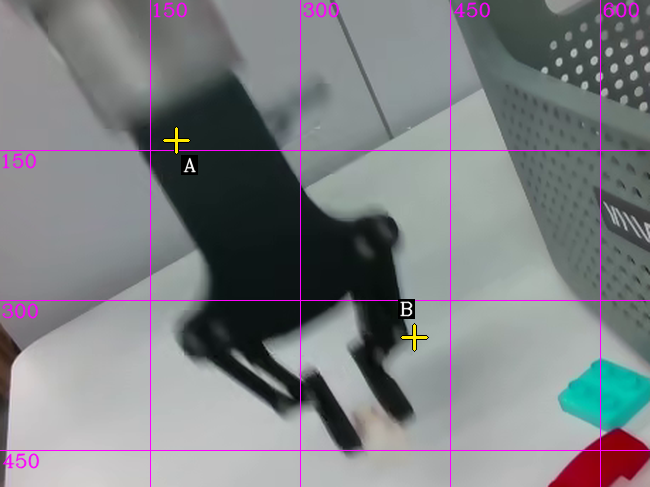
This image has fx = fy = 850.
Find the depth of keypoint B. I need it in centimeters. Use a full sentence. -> From the lens, keypoint B is about 50.4 cm away.
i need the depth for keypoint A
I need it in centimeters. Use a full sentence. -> Keypoint A lies at roughly 33.2 cm from the camera.
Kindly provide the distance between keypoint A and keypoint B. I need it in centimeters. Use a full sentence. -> Measured in 3D, the distance from keypoint A to keypoint B is 22.5 cm.
